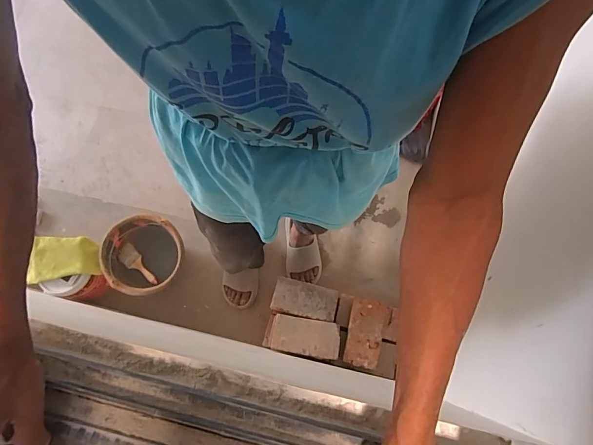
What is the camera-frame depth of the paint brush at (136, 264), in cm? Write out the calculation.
Edges: (122, 244), (156, 285)
Actual size parallel to the image plane ≈ 16.7 cm
Size in the image = √((156 - 122)² + (285 - 244)²) = 53 px
Focal length ≈ 370 px
Depth = focal length · actual size / size in the image = 370 · 16.7 / 53 = 116.6 cm
